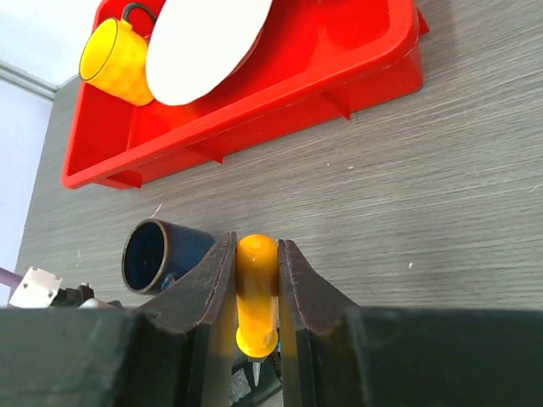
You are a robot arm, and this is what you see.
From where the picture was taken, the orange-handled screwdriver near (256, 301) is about 5.5 inches away.
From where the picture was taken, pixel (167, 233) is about 12.2 inches away.
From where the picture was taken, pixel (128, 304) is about 17.7 inches away.
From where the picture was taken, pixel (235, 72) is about 16.8 inches away.
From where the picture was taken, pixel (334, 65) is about 9.6 inches away.
